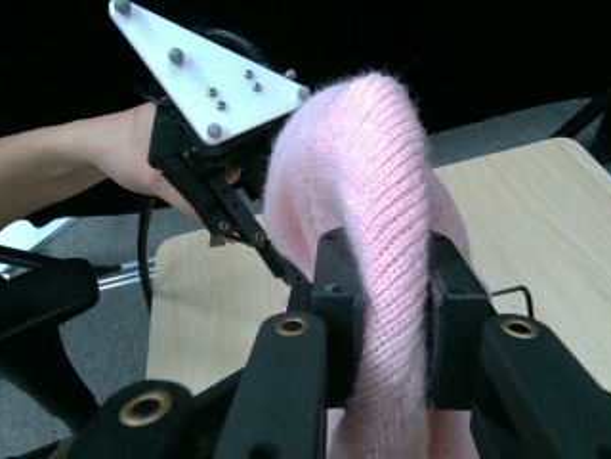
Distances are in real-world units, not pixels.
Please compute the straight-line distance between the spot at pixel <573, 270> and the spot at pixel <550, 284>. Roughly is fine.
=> 0.03 m
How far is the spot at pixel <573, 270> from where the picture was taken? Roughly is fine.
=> 0.42 m
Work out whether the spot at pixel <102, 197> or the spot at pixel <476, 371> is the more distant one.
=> the spot at pixel <102, 197>
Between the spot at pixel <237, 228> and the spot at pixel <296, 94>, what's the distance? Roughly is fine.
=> 0.09 m
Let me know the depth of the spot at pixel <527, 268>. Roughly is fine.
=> 0.43 m
